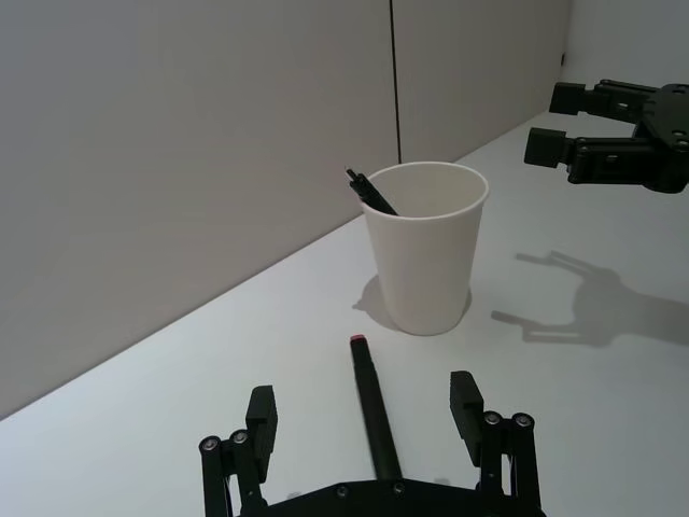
The straight-line distance between the cup @ <422, 248> and the pen @ <371, 404> is 0.10 meters.
The depth of the spot at <50, 408> is 0.29 meters.
Of the spot at <223, 209> and the spot at <8, 148>, the one sitting further away is the spot at <223, 209>.
The cup @ <422, 248> sits 0.27 meters from the camera.
The distance from the camera to the spot at <168, 231> is 0.34 meters.
